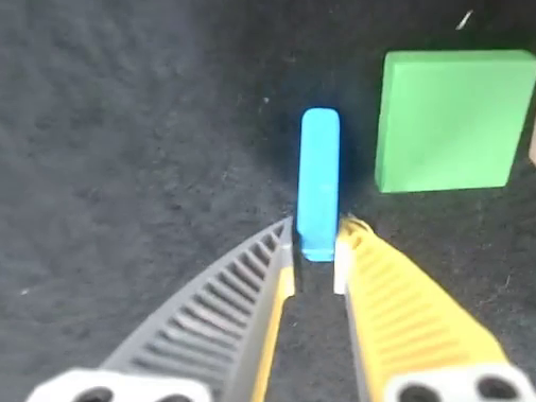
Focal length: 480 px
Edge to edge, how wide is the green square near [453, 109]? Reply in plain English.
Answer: About 3.6 centimetres, judging by the image.
